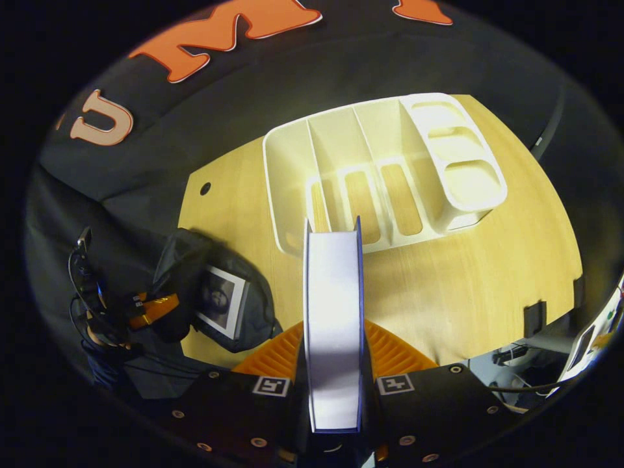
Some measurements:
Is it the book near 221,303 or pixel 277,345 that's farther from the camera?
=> book near 221,303
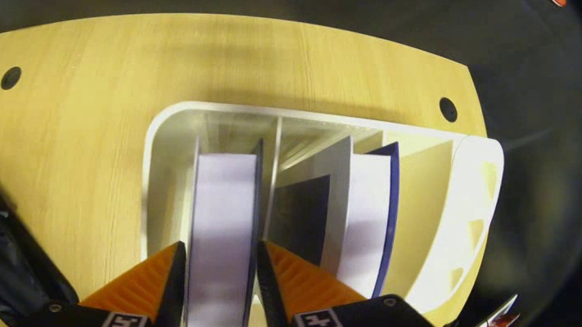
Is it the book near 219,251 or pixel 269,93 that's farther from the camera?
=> pixel 269,93
